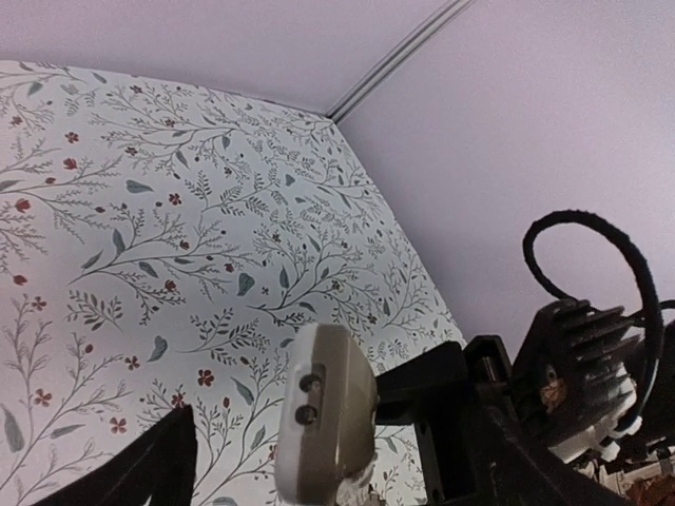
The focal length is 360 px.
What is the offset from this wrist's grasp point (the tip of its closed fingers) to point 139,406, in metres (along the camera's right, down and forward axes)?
(-0.155, 0.074, 0.145)

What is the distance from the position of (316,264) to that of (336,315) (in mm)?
77

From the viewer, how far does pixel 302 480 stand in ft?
0.242

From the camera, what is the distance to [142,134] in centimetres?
38.7

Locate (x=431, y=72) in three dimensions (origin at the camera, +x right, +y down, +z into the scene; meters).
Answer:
(0.219, -0.398, 0.726)

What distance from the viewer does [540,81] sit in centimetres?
59.8

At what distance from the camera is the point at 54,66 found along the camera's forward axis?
0.322 metres

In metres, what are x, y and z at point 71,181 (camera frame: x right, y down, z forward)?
(-0.262, -0.066, 0.288)

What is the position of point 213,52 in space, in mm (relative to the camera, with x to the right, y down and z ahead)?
(-195, -316, 498)

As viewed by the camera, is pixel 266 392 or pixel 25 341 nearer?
pixel 25 341

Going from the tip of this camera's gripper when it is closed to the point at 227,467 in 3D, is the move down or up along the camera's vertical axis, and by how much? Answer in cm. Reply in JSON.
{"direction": "down", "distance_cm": 13.5}

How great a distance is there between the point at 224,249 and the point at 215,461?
22.5 centimetres

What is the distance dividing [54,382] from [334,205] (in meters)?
0.497

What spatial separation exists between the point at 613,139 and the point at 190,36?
770mm

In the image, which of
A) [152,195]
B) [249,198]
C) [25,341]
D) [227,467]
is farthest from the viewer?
[249,198]

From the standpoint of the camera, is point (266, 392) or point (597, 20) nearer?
point (266, 392)

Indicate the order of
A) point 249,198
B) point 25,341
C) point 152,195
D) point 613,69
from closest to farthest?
point 25,341, point 152,195, point 249,198, point 613,69

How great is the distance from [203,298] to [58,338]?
0.149m

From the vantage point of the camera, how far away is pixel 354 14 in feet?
1.889

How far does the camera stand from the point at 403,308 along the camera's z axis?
23.26 inches

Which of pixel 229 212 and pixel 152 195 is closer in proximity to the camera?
pixel 152 195

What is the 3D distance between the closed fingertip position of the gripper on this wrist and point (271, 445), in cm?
25.3

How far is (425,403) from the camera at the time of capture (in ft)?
0.533

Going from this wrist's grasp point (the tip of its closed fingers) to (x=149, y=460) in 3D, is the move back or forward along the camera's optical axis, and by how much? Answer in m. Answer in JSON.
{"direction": "back", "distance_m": 0.025}

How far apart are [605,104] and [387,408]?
0.718 m

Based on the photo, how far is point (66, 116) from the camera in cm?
31.3

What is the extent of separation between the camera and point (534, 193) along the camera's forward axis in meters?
0.646
